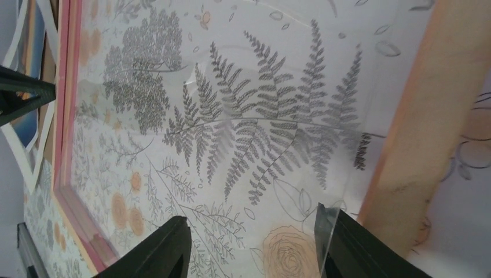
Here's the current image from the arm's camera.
The displacement from the fingertips to the wooden bar @ (x=452, y=63) in the end-effector frame is 60 mm right, 61 mm up and 8 mm forward.
